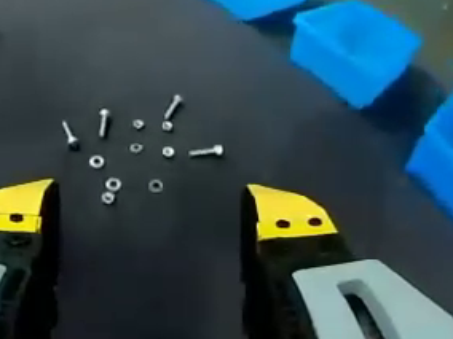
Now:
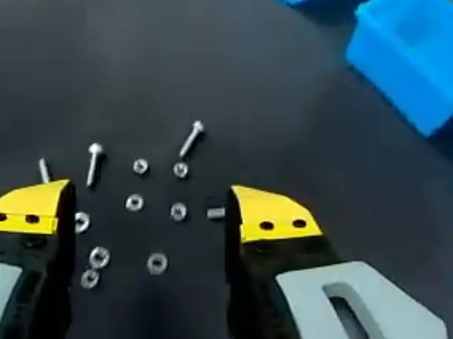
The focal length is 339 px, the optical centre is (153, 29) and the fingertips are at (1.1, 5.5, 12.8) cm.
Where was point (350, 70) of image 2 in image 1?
[294, 66]
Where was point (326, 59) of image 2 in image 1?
[274, 60]
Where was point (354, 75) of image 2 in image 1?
[298, 70]
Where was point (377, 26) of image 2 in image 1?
[314, 31]
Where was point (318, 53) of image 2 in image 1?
[268, 55]
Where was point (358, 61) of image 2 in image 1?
[299, 59]
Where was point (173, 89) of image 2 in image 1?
[154, 83]
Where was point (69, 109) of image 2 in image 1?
[65, 110]
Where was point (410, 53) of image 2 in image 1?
[344, 51]
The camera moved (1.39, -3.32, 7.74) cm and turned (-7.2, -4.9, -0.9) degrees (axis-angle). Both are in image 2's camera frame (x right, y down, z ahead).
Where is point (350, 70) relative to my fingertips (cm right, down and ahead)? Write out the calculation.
Same point in image 1: (294, 66)
Lens distortion: large, but it mostly cancels out here
Corrected for the turn = (294, 66) rotated by (7.2, 4.9, 0.9) degrees = (328, 26)
Shift in y = 26 - 70 = -44 px
Pixels from centre = 26 - 29 = -3 px
Depth = (focal length × move down - pixels from centre × move ahead) / shift = (339 × (-3.32) - (-3) × 7.74) / (-44) = (-1125.48 - (-23.22)) / (-44) = -1102.26 / (-44) = 25.1 cm
Right of the camera ≈ 16.6 cm
Down from the camera ≈ 3.5 cm
Offset = (right, down, depth) - fingertips = (16.6, 3.5, 25.1) - (1.1, 5.5, 12.8) = (15.5, -2.0, 12.3) cm
Between the fingers? no
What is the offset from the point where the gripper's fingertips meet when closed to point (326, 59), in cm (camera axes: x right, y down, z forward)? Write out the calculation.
Same point in image 1: (274, 60)
Lens distortion: large, but it mostly cancels out here
Corrected for the turn = (274, 60) rotated by (7.2, 4.9, 0.9) degrees = (307, 20)
Shift in y = 20 - 59 = -39 px
Pixels from centre = 20 - 29 = -9 px
Depth = (focal length × move down - pixels from centre × move ahead) / shift = (339 × (-3.32) - (-9) × 7.74) / (-39) = (-1125.48 - (-69.66)) / (-39) = -1055.82 / (-39) = 27.1 cm
Right of the camera ≈ 15.2 cm
Down from the camera ≈ 2.7 cm
Offset = (right, down, depth) - fingertips = (15.2, 2.7, 27.1) - (1.1, 5.5, 12.8) = (14.1, -2.8, 14.3) cm
Between the fingers? no
